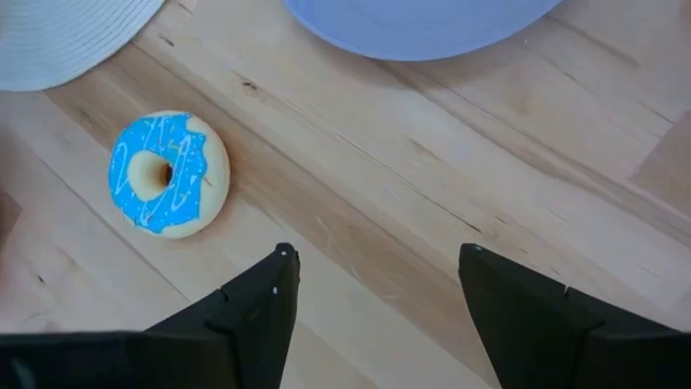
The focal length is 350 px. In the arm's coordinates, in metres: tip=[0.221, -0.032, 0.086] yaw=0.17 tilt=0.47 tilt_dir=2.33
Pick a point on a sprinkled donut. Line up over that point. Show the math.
Sprinkled donut: at (168, 173)
Going straight down, the gripper lands at: (408, 233)
Offset right in the picture ≈ -0.157 m
Offset up in the picture ≈ 0.036 m
Picture right, in the arm's axes = (cos(yaw), sin(yaw)) = (cos(0.17), sin(0.17)) = (0.986, 0.169)
Picture up, in the arm's axes = (-sin(yaw), cos(yaw)) = (-0.169, 0.986)
Move = offset right * picture right + offset up * picture up = -0.157 * (0.986, 0.169) + 0.036 * (-0.169, 0.986) = (-0.161, 0.009) m
New position = tip + move = (0.221, -0.032) + (-0.161, 0.009) = (0.060, -0.023) m
Distance to move = sqrt((-0.161)^2 + 0.009^2) = 0.161 m
Lined up before moving (within 0.02 m)? 0.161 >= 0.02, so no
